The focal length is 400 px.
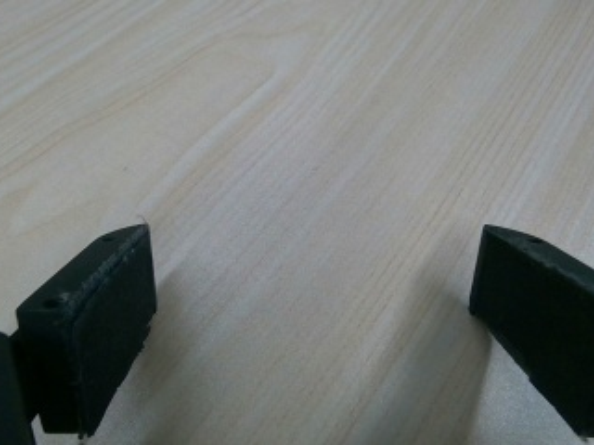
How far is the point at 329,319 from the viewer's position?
0.10 m

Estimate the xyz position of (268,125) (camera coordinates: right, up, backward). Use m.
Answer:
(-0.009, 0.032, -0.130)

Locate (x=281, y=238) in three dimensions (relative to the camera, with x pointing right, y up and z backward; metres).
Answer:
(-0.004, -0.004, -0.111)

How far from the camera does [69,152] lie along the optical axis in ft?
0.40

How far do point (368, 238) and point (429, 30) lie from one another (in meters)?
0.09

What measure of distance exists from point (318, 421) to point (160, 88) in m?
0.12

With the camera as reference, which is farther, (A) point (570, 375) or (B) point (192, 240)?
(B) point (192, 240)

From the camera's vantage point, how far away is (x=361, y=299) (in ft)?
0.34

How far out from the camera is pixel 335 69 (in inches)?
5.65

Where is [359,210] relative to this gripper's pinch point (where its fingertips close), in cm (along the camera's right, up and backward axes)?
(1.3, 1.1, -0.3)

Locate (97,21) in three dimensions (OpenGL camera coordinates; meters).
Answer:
(-0.078, 0.079, -0.153)

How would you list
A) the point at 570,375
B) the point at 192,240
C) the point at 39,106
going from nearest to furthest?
the point at 570,375 < the point at 192,240 < the point at 39,106

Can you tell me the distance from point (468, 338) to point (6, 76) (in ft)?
0.56

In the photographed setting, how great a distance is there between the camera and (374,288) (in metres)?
0.11

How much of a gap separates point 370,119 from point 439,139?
2.3cm

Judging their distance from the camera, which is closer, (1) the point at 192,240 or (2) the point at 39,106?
(1) the point at 192,240

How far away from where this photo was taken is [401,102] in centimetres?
13.7

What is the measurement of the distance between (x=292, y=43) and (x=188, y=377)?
12.0 cm

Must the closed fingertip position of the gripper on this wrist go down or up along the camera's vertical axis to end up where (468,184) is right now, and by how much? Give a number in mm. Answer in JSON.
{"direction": "up", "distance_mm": 19}

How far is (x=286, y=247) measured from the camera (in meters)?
0.11

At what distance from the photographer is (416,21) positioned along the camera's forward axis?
15.8cm

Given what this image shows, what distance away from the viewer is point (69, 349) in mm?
59

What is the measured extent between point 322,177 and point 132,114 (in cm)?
6.6

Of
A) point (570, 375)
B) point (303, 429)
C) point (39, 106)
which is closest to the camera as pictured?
point (570, 375)

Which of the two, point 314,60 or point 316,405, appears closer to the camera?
point 316,405

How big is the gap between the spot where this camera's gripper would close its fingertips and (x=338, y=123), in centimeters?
4.5

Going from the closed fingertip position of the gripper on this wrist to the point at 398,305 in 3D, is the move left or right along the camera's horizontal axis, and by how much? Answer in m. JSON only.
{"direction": "right", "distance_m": 0.021}
